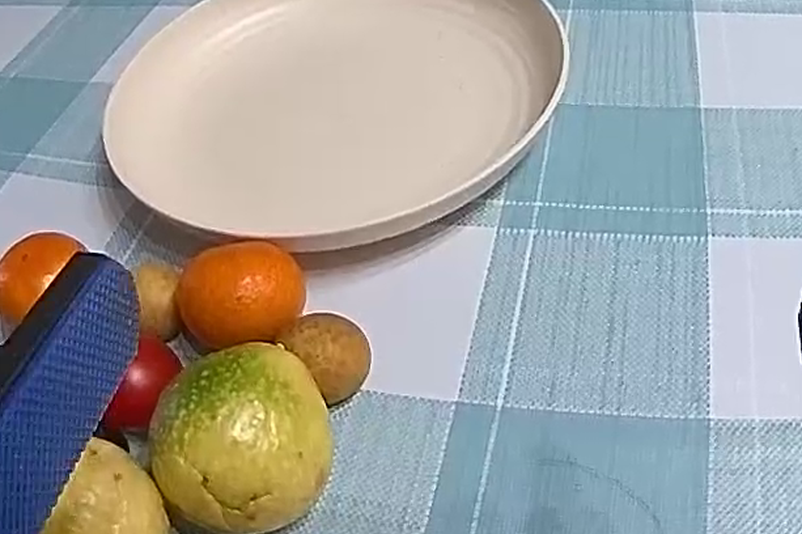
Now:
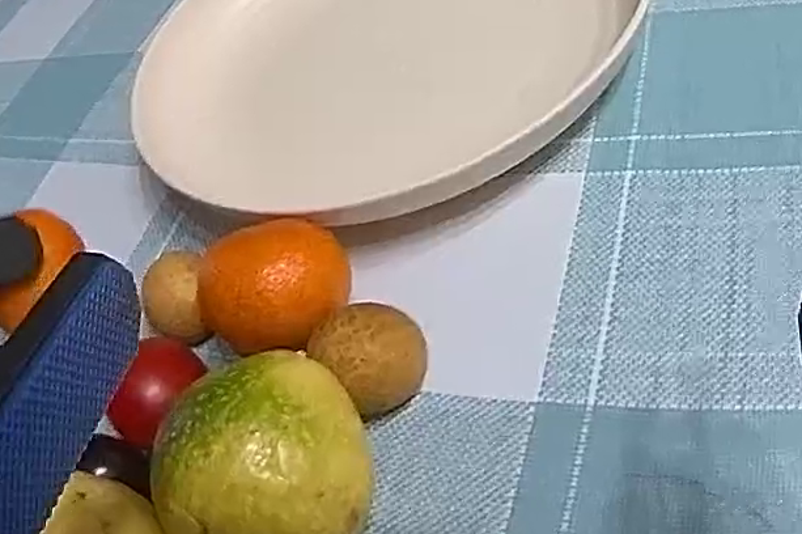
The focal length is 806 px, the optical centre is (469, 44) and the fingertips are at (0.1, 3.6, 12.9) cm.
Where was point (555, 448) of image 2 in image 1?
[471, 439]
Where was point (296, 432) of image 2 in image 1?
[284, 404]
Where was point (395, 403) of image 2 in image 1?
[345, 396]
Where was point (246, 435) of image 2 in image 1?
[246, 402]
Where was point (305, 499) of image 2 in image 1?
[289, 457]
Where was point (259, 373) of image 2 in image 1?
[253, 356]
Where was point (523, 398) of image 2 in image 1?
[445, 399]
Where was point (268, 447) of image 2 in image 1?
[262, 413]
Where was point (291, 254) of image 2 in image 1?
[266, 269]
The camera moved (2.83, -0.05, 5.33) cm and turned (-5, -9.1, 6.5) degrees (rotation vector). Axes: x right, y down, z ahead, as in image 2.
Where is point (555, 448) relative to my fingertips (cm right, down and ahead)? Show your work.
In image 1: (471, 439)
Lens distortion: significant, but it mostly cancels in the depth
Without the rotation = (471, 439) rotated by (5, 9.1, -6.5) degrees = (638, 351)
Shift in y = 351 - 448 = -97 px
Pixels from centre = 351 - 44 = 307 px
Depth = (focal length * move down - pixels from centre * move ahead) / shift = (806 * (-0.05) - 307 * 5.33) / (-97) = (-40.3 - 1636.31) / (-97) = -1676.61 / (-97) = 17.3 cm
Right of the camera ≈ 2.0 cm
Down from the camera ≈ 9.6 cm
From the fingertips = (right, down, depth) - fingertips = (2.0, 9.6, 17.3) - (0.1, 3.6, 12.9) = (1.9, 6.0, 4.4) cm
Between the fingers? no
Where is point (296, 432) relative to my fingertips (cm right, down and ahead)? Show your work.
In image 1: (284, 404)
Lens distortion: significant, but it mostly cancels in the depth
Without the rotation = (284, 404) rotated by (5, 9.1, -6.5) degrees = (454, 327)
Shift in x = 454 - 296 = 158 px
Pixels from centre = 454 - 469 = -15 px
Depth = (focal length * move right - pixels from centre * move ahead) / shift = (806 * 2.83 - (-15) * 5.33) / 158 = (2280.98 - (-79.95)) / 158 = 2360.93 / 158 = 14.9 cm
Right of the camera ≈ -3.6 cm
Down from the camera ≈ 8.0 cm
From the fingertips = (right, down, depth) - fingertips = (-3.6, 8.0, 14.9) - (0.1, 3.6, 12.9) = (-3.7, 4.4, 2.0) cm
Between the fingers? no
